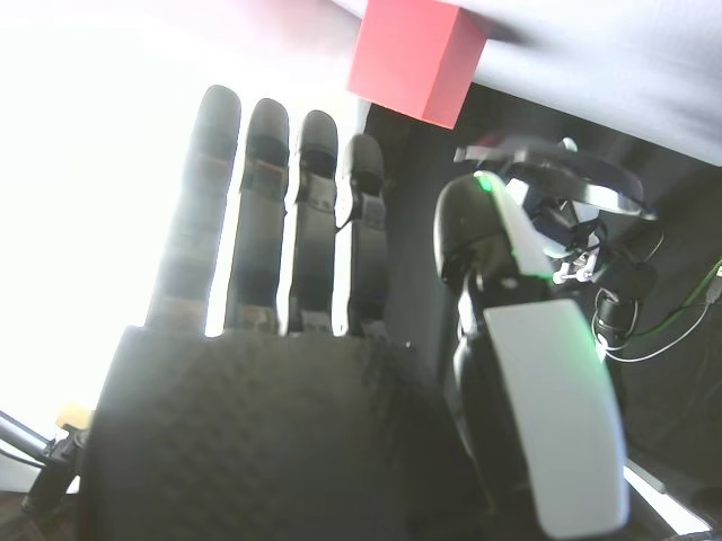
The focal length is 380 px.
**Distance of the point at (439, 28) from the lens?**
0.346 m

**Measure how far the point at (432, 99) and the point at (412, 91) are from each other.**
0.022 m

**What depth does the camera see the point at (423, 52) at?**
0.358 m

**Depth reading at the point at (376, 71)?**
0.392 m

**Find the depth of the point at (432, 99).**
0.369 m

